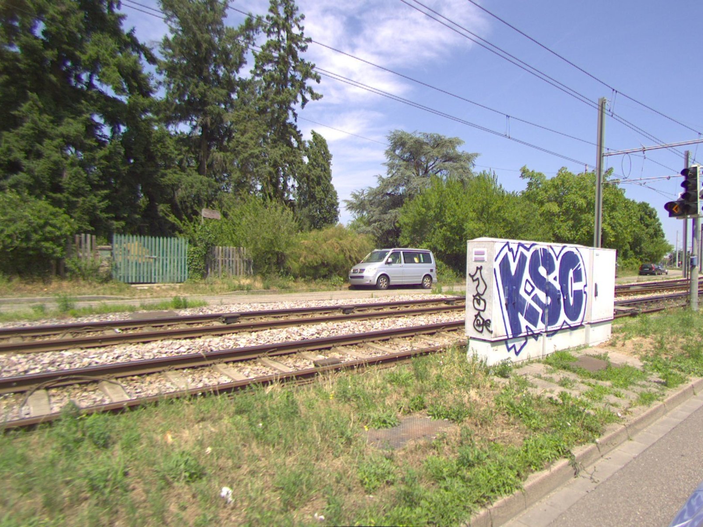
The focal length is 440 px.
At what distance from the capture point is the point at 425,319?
9.88m

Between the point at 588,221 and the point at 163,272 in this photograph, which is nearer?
the point at 163,272

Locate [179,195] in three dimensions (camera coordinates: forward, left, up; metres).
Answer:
(26.00, 10.00, 3.86)

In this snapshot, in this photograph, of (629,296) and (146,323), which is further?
(629,296)

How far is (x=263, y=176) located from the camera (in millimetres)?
22651

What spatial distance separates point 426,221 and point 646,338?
22.3 metres

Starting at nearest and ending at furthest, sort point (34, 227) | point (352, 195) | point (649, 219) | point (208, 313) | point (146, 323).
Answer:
1. point (146, 323)
2. point (208, 313)
3. point (34, 227)
4. point (352, 195)
5. point (649, 219)

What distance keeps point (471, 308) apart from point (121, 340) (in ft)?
18.1

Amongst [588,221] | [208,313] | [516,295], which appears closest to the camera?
[516,295]

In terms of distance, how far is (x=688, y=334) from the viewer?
6803 mm

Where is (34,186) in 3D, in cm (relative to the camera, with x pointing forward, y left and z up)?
(1770, 1239, 291)

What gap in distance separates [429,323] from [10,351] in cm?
662

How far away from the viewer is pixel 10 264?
14.9m

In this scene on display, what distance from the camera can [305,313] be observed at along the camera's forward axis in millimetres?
10958

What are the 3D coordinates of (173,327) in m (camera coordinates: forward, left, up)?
(8.67, 3.44, -1.21)

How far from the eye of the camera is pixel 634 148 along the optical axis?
928 inches

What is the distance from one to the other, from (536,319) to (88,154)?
69.7ft

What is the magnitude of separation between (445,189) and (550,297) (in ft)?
75.6

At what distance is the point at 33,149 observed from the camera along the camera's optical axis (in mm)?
18741

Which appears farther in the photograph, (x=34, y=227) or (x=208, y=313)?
(x=34, y=227)

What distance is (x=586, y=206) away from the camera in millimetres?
39377

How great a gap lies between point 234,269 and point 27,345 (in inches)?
527

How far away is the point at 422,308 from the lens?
1134cm
